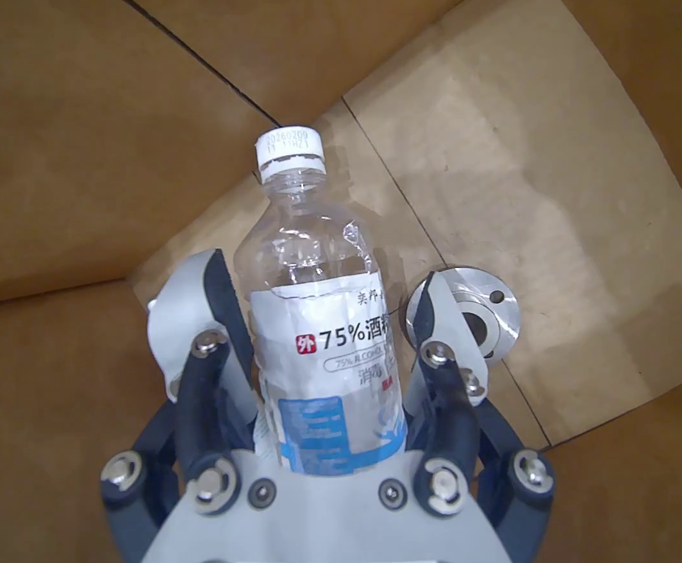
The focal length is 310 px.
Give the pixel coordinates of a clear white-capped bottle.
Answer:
(316,321)

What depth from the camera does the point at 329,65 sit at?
0.460ft

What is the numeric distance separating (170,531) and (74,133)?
11.6 centimetres

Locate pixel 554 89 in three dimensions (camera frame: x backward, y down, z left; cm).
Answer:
(-14.6, -9.5, -10.6)

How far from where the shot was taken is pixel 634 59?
0.420 ft

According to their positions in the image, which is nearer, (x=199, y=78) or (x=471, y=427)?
(x=471, y=427)

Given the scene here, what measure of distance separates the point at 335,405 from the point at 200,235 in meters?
0.143

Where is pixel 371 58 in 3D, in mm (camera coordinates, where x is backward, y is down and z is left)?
(-153, -114, -16)

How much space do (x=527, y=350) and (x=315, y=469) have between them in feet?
0.428

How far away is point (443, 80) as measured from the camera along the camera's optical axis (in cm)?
15.5

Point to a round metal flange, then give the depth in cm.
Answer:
(502, 321), 16.3 cm

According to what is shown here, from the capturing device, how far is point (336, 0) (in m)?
0.109

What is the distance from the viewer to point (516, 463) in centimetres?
7.3

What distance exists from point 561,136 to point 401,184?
82 mm

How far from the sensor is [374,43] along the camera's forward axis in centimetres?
14.4

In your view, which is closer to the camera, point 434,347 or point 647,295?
point 434,347

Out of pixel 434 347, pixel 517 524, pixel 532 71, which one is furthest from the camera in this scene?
pixel 532 71

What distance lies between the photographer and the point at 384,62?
0.162 metres

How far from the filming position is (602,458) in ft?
0.496
